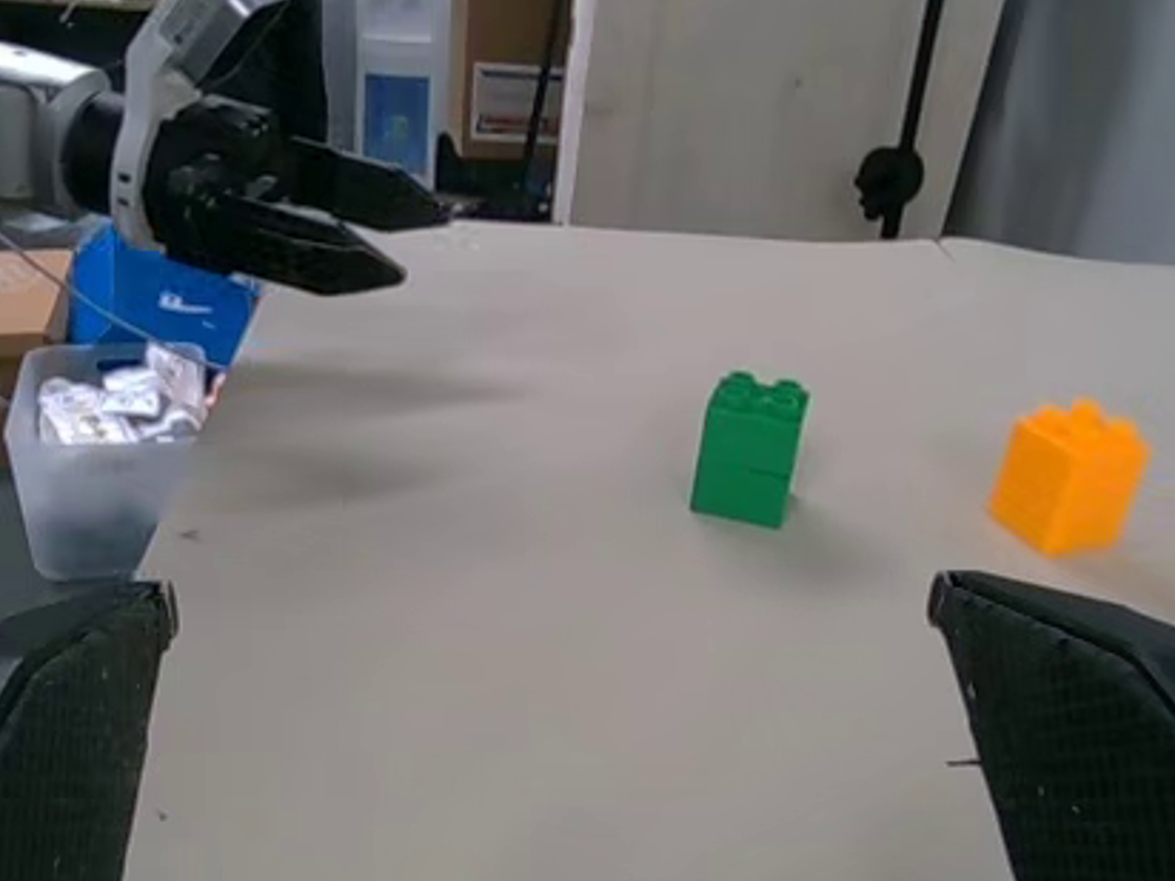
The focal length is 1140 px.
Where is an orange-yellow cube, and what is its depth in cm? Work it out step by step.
Location: (1068, 488)
Edges: (1045, 550), (1093, 404)
Size in pixels = √((1093 − 1045)² + (550 − 404)²) = 154 px
Real size ≈ 5.1 cm
Depth = focal length × real size ÷ size in pixels = 1140 × 5.1 ÷ 154 = 37.8 cm
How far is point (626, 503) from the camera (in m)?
0.385
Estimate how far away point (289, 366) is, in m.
0.473
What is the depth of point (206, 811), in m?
0.246
